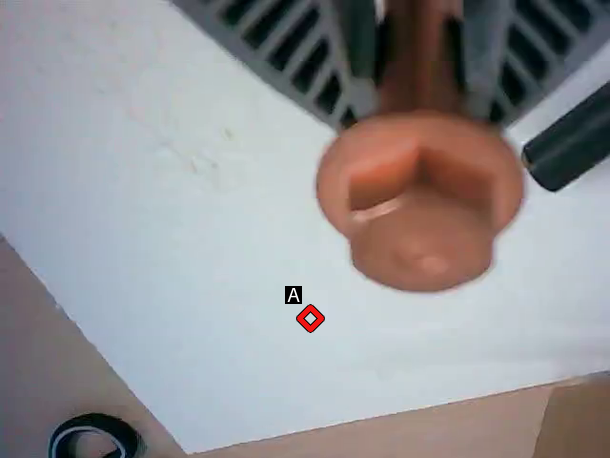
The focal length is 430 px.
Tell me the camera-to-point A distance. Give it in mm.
293

